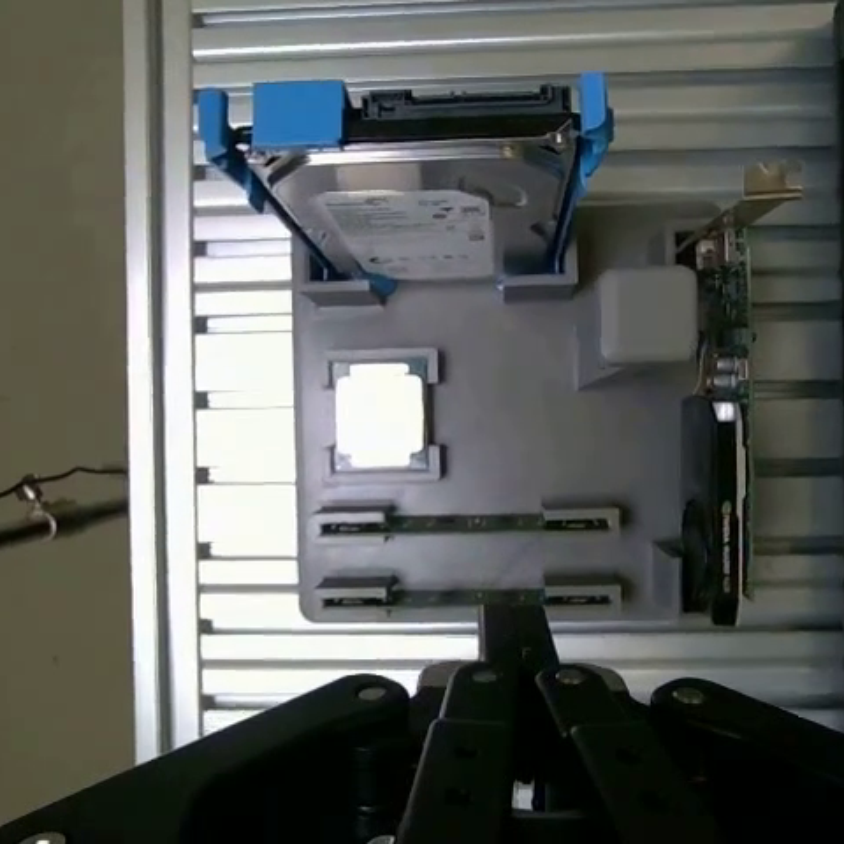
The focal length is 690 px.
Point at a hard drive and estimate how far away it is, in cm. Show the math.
Pixel: (400, 185)
Edge pixels: (246, 190), (584, 182)
Size in pixels = sqrt((584 - 246)**2 + (190 - 182)**2) = 338 px
Real size ~ 10.9 cm
Distance from the camera = focal length * real size / size in pixels = 690 * 10.9 / 338 = 22.3 cm
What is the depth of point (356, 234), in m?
0.268
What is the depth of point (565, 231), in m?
0.278
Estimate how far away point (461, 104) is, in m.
0.199
